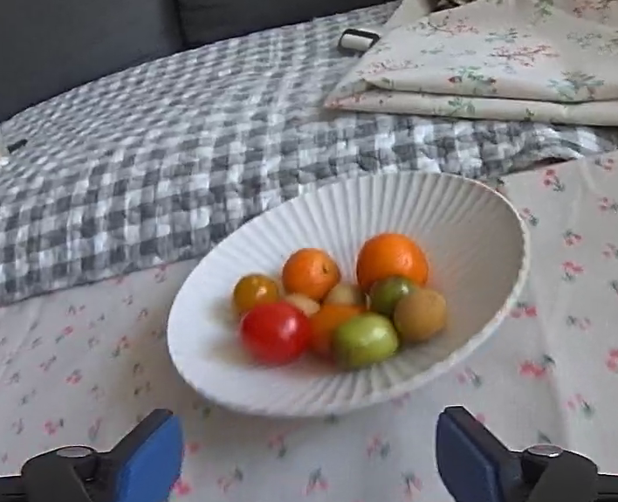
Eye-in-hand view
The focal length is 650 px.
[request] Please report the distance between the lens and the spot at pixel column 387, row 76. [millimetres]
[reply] About 507 mm.
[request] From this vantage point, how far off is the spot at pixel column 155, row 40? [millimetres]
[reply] About 1007 mm.
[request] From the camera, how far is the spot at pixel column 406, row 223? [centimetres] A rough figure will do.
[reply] About 43 cm.
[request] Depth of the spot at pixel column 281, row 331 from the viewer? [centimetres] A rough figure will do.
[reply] About 35 cm.
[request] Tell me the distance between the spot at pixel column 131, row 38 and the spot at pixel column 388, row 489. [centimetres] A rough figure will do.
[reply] About 91 cm.
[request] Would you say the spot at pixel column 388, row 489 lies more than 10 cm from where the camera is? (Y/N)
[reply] Y.
